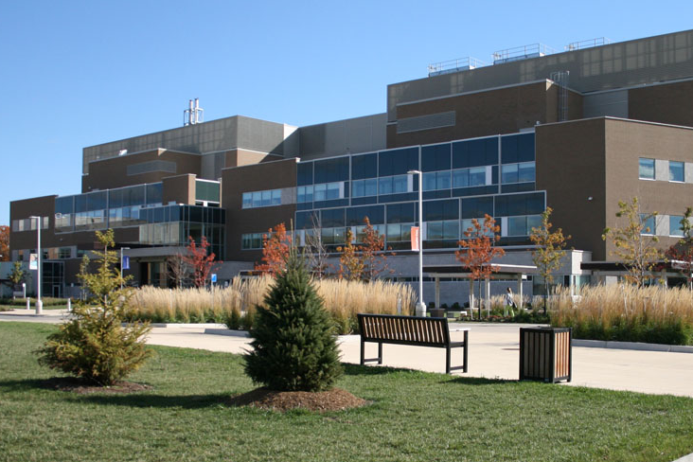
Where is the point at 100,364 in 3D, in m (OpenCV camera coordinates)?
(-3.45, 1.89, 10.92)

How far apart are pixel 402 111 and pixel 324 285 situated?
46900mm

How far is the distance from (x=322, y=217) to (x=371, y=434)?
5918 cm

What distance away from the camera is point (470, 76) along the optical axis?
6751 cm

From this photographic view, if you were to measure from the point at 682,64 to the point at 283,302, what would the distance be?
2280 inches

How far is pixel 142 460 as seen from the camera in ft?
21.8

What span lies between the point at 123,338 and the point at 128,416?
101 inches

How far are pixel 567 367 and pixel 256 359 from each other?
18.0ft

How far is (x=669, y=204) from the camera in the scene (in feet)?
174

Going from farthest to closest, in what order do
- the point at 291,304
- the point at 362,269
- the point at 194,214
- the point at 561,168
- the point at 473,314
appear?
the point at 194,214
the point at 561,168
the point at 362,269
the point at 473,314
the point at 291,304

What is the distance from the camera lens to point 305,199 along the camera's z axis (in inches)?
2729

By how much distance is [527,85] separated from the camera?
6107cm

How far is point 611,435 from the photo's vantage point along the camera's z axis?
7.77 meters

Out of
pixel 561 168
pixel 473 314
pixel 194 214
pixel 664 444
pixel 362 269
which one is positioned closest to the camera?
pixel 664 444

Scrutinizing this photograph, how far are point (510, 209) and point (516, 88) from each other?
11889 mm

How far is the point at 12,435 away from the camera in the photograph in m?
7.62

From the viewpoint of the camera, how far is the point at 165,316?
30782 mm

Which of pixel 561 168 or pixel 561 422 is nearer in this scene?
pixel 561 422

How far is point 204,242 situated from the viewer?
6973 cm

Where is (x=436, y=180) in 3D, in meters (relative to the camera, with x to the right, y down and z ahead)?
(7.13, -3.96, 60.24)

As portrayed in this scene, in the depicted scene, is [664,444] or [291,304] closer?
[664,444]

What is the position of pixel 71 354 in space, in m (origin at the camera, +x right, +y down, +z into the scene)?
(-3.81, 1.72, 10.78)

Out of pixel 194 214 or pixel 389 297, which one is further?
pixel 194 214
